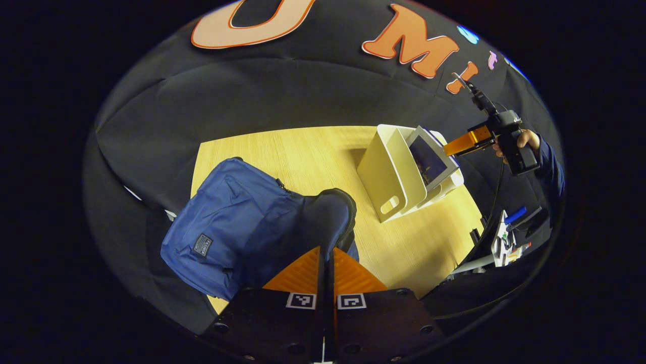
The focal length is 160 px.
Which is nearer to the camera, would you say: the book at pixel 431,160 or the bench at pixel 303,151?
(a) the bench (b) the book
(b) the book

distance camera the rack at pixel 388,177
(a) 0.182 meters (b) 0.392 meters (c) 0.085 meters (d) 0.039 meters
(b) 0.392 meters

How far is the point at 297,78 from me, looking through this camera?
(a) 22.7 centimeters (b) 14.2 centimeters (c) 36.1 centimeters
(c) 36.1 centimeters

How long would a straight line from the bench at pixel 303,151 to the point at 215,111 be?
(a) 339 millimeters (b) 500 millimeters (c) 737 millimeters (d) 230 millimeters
(a) 339 millimeters

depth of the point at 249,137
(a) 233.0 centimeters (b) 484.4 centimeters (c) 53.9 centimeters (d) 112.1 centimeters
(c) 53.9 centimeters

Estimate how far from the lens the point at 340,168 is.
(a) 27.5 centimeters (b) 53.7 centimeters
(b) 53.7 centimeters

